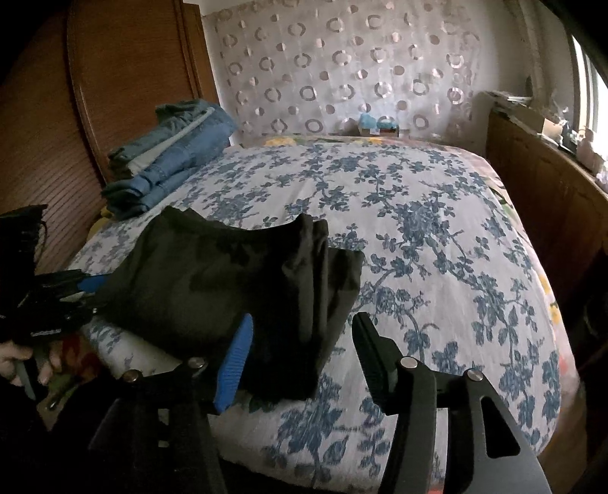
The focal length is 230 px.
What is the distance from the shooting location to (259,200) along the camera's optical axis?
0.985 ft

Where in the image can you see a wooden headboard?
(125,95)

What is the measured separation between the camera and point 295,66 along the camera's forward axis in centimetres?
141.0

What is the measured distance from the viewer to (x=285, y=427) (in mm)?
107

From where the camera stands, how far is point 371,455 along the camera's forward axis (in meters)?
0.088

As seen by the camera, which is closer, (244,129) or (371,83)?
(371,83)

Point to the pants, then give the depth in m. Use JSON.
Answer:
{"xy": [228, 281], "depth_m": 0.180}

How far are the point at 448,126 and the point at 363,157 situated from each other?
1.697 meters

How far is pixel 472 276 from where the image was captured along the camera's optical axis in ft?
0.513

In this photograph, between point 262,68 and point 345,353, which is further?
point 262,68

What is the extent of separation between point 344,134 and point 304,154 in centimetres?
165.6

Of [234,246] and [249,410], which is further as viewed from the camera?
[234,246]

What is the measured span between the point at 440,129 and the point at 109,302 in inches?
81.82

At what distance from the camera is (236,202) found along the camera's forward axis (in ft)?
1.004

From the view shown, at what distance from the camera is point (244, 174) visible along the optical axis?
378 millimetres

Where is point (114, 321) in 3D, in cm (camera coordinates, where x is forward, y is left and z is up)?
(16.6, 17.9, -5.8)

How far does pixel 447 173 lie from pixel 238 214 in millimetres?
303

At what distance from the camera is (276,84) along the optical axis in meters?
1.560

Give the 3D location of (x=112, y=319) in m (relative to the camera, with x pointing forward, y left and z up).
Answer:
(0.165, 0.183, -0.057)
